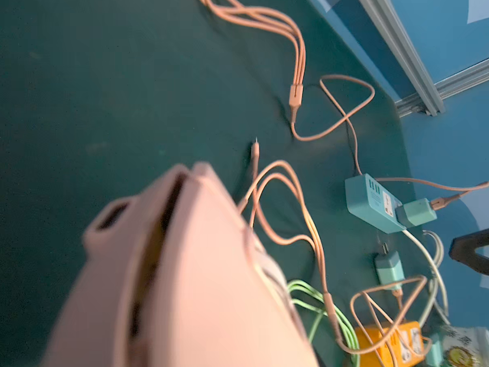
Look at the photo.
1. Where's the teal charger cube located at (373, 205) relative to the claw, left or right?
Right.
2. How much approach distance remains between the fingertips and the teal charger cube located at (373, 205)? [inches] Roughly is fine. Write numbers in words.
Ten inches.
